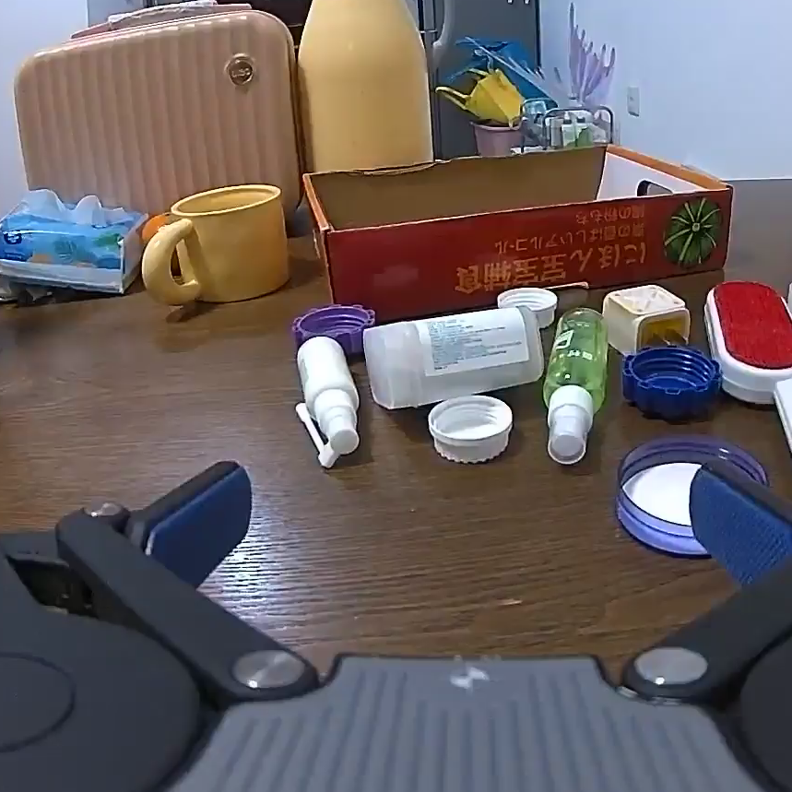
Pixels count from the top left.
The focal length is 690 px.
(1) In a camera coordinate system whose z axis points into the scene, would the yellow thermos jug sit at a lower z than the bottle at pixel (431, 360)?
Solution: no
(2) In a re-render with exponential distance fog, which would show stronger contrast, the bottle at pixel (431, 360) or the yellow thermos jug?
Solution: the bottle
